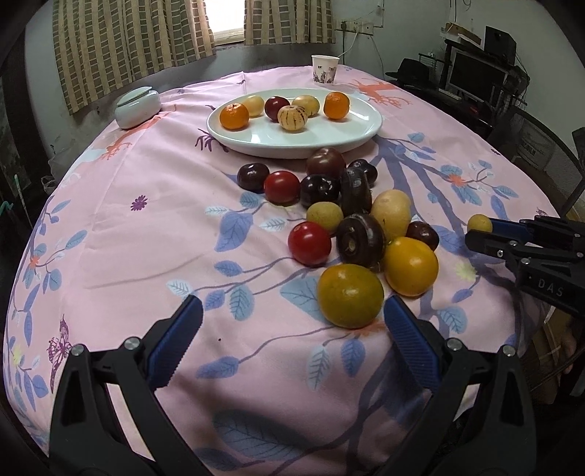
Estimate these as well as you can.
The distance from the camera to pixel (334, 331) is 5.0 in.
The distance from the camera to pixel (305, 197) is 7.3 in.
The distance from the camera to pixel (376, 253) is 5.3 in.
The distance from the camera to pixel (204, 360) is 4.5 in.
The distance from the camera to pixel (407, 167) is 9.7 in.
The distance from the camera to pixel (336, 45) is 37.2 in.
